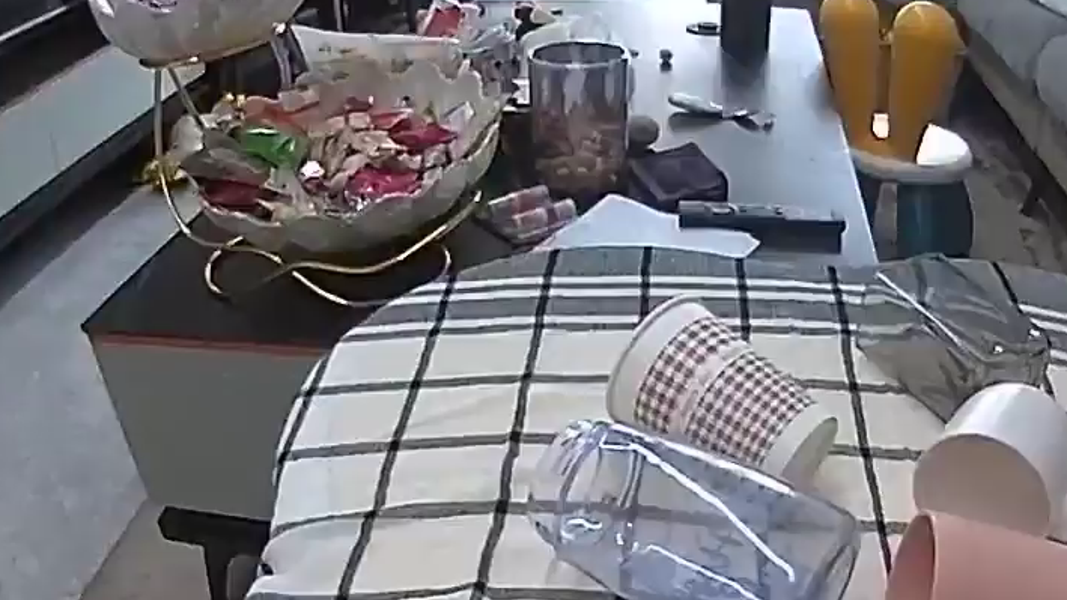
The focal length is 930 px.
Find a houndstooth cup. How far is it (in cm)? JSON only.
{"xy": [720, 387], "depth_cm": 41.2}
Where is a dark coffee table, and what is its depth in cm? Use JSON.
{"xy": [777, 136], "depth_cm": 106.6}
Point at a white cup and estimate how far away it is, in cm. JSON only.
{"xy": [998, 456], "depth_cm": 36.1}
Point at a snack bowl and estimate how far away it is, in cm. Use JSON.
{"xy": [342, 161], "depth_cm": 76.4}
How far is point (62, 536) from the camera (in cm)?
112.1
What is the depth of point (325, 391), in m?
0.51
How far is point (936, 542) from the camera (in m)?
0.30
